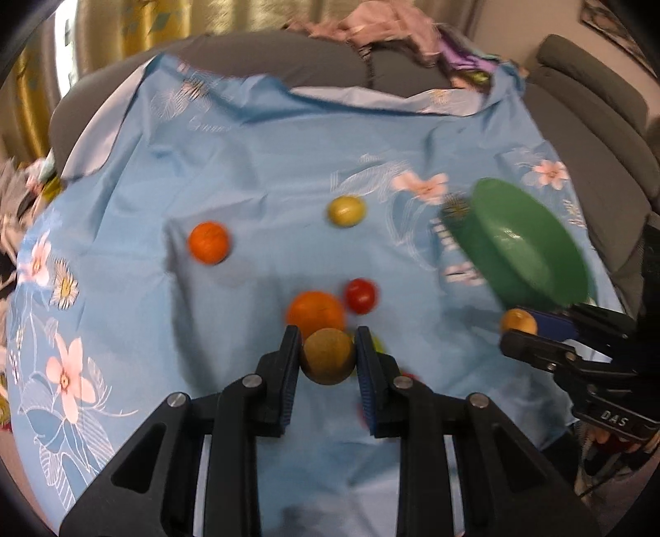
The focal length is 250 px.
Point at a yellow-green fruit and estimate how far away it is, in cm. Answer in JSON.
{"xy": [347, 211], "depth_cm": 26.9}
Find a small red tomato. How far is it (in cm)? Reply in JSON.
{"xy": [361, 293], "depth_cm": 21.3}
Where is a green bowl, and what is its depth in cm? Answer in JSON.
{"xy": [530, 262], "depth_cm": 29.5}
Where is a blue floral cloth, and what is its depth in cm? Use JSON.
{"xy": [115, 321], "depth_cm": 17.3}
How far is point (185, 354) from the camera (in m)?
0.159
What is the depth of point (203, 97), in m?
0.356
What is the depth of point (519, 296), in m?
0.193
